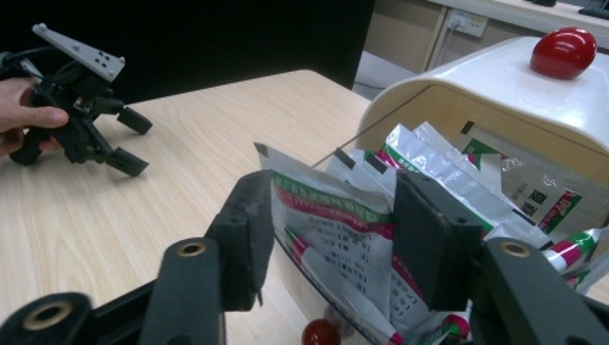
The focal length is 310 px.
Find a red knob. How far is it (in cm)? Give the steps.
Position in the image: (563, 51)
Endpoints: (556, 77), (571, 28)
Span in the image = √((571 - 556)² + (77 - 28)²) = 51 px
Actual span ≈ 2.4 cm
Depth = focal length · actual span / span in the image = 310 · 2.4 / 51 = 14.6 cm
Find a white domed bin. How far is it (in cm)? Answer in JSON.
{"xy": [496, 82], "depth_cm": 14.6}
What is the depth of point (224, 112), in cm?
50.6
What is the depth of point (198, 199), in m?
0.352
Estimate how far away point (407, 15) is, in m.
1.555
